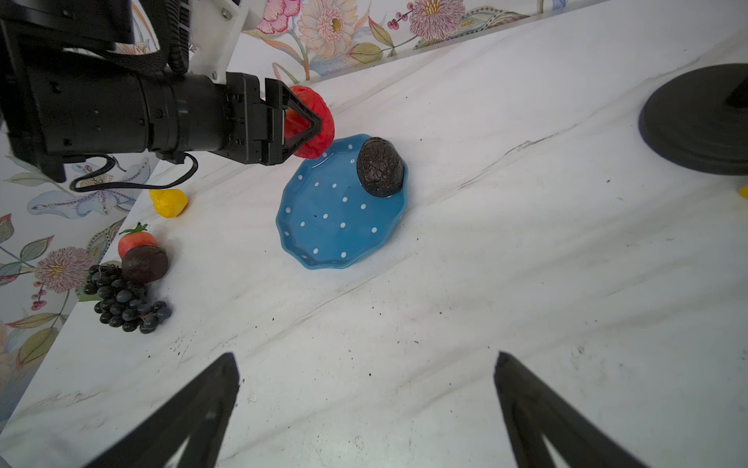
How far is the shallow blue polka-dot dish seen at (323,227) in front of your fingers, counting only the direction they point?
approximately 10.1 inches
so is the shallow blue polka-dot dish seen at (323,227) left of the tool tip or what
yes
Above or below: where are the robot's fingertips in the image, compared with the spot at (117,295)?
below
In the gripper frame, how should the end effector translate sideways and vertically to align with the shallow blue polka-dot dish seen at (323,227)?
2.4 inches to the left, 3.0 inches down
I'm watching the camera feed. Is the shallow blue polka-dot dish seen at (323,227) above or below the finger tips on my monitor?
above
